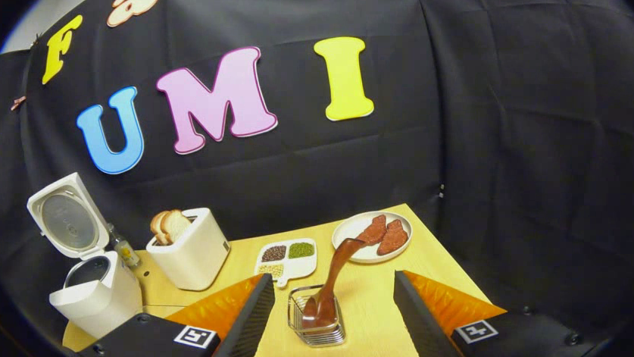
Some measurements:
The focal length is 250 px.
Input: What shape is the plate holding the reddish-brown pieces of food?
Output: Round
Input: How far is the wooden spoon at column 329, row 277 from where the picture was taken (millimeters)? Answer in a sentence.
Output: The wooden spoon at column 329, row 277 has a depth from the camera of 330 millimeters.
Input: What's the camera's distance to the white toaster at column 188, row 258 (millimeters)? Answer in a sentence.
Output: Looking through the camera, the white toaster at column 188, row 258 is about 474 millimeters away.
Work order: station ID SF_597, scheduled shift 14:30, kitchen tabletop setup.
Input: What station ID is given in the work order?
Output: The station ID in the work order is SF_597.
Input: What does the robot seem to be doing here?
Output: Handling a utensil at a kitchen table
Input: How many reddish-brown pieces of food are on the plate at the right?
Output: Two
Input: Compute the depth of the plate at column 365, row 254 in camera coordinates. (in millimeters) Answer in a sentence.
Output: In this image, the depth of the plate at column 365, row 254 is roughly 531 millimeters.
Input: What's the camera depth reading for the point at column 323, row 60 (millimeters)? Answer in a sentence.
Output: The point at column 323, row 60 is at a depth of 662 millimeters.
